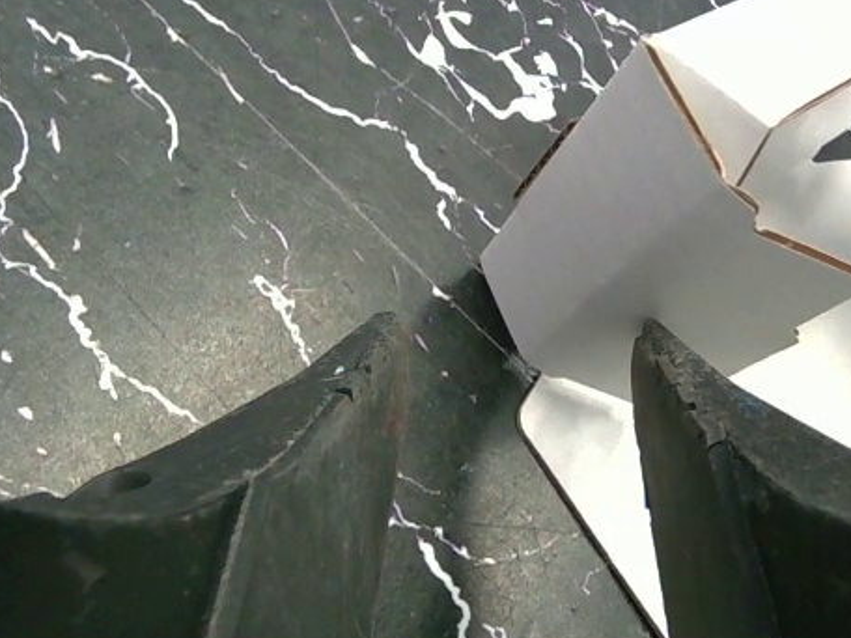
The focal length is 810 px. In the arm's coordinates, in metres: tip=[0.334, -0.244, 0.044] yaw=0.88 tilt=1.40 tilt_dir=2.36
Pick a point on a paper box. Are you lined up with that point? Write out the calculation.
Paper box: pixel (685, 222)
Spot straight below the gripper: (454, 384)
Gap right in the picture ≈ 0.007 m
Gap up in the picture ≈ 0.004 m
Picture right, in the arm's axes = (cos(yaw), sin(yaw)) = (cos(0.88), sin(0.88)) = (0.637, 0.771)
Picture up, in the arm's axes = (-sin(yaw), cos(yaw)) = (-0.771, 0.637)
Move = gap right × picture right + gap up × picture up = 0.007 × (0.637, 0.771) + 0.004 × (-0.771, 0.637) = (0.001, 0.008) m
New position = tip + move = (0.334, -0.244) + (0.001, 0.008) = (0.335, -0.236) m
Distance to move = √(0.001² + 0.008²) = 0.008 m
Lined up (within 0.02 m)? 0.008 < 0.02, so yes
